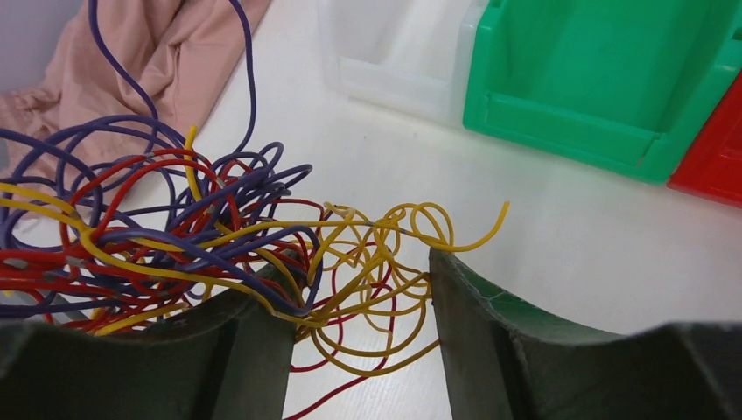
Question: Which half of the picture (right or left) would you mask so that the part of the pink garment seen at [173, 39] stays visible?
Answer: right

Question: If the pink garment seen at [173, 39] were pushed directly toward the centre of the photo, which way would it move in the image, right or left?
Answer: right

